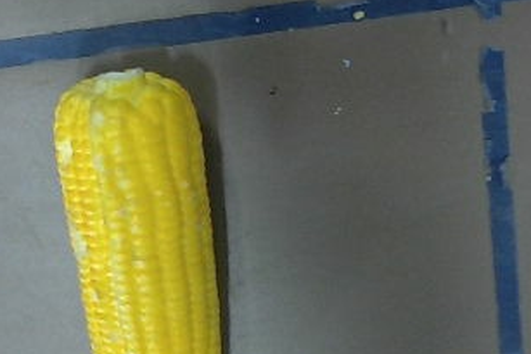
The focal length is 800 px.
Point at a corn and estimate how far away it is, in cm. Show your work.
Location: (128, 154)
Edges: (85, 309), (217, 291)
Apparent span = sqrt((217 - 85)^2 + (309 - 291)^2) = 133 px
Actual span: about 4.7 cm
Distance = focal length * actual span / apparent span = 800 * 4.7 / 133 = 28.3 cm
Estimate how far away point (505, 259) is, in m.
0.326
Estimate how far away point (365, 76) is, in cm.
30.3
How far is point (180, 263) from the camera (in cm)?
27.8
